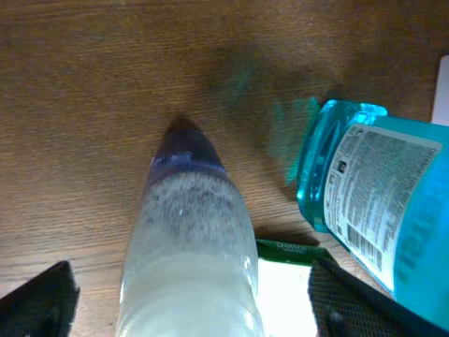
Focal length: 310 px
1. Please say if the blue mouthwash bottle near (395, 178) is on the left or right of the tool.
Right for the blue mouthwash bottle near (395, 178).
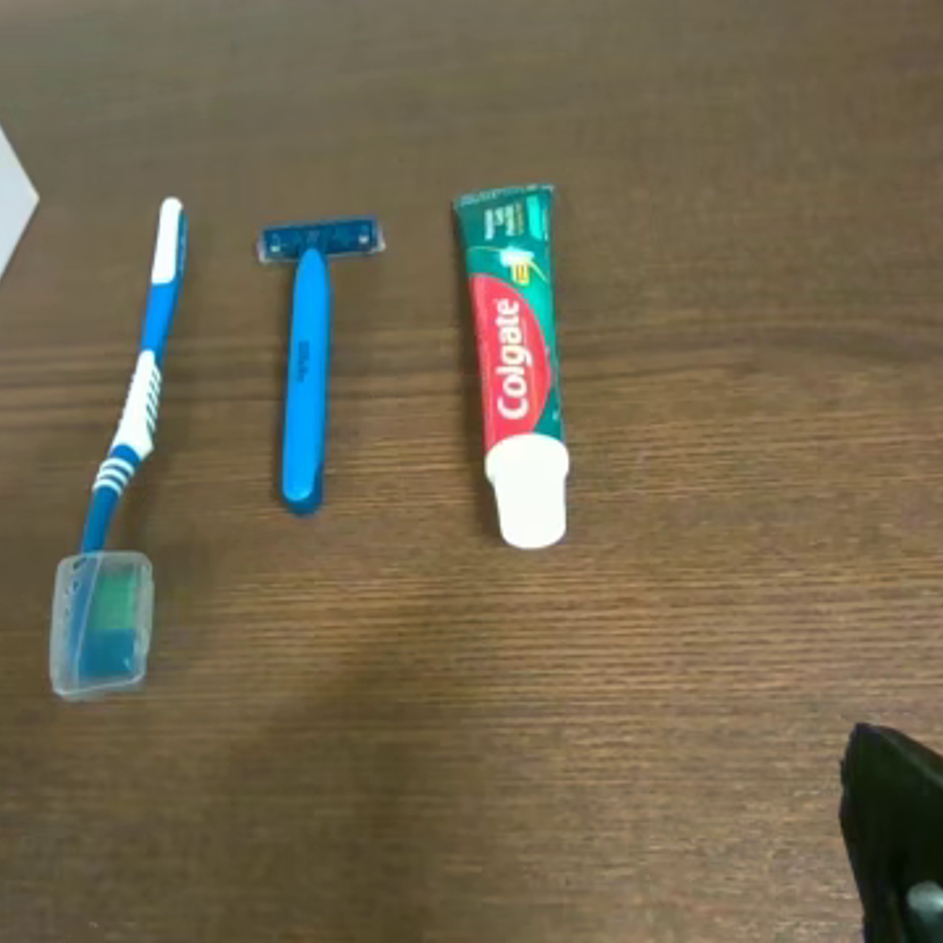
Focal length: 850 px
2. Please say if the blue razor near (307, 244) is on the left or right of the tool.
Left for the blue razor near (307, 244).
